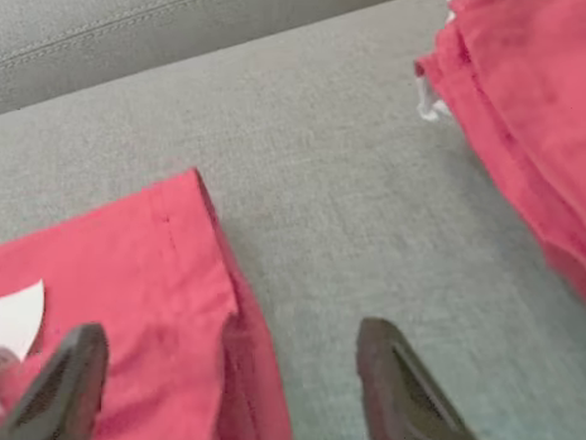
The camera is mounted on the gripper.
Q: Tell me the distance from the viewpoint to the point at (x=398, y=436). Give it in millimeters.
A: I'd estimate 80 millimeters.
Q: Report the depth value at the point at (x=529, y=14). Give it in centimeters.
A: It's roughly 18.5 centimeters from the lens.
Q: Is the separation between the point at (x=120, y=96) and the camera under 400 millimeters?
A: Yes
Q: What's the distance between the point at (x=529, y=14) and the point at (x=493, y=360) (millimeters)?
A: Close to 97 millimeters.
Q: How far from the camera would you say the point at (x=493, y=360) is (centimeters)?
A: Its depth is about 15.1 centimeters.
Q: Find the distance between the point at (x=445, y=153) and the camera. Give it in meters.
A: Roughly 0.211 meters.
